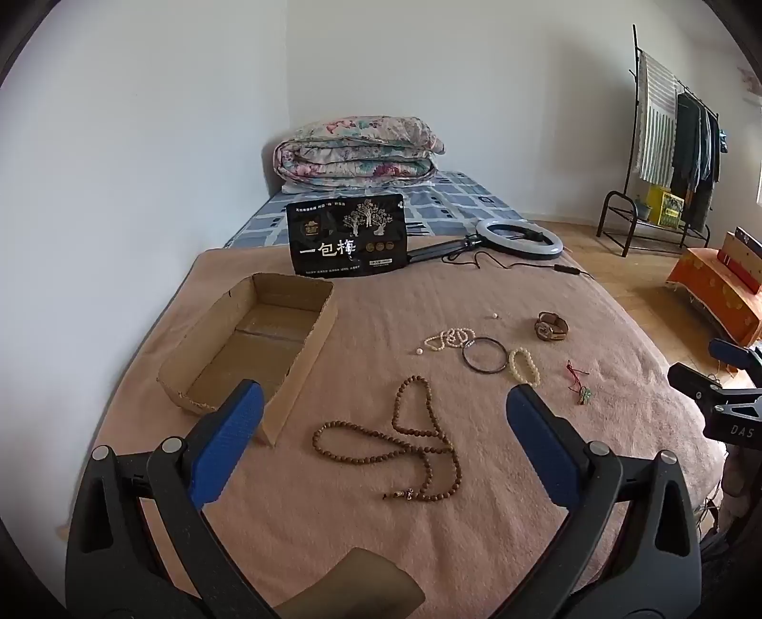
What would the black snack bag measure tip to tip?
I'd say 23.4 cm.
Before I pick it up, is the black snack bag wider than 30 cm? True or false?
false
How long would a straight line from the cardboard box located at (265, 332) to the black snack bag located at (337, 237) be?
23.7 cm
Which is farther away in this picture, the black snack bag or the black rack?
The farther one is the black rack.
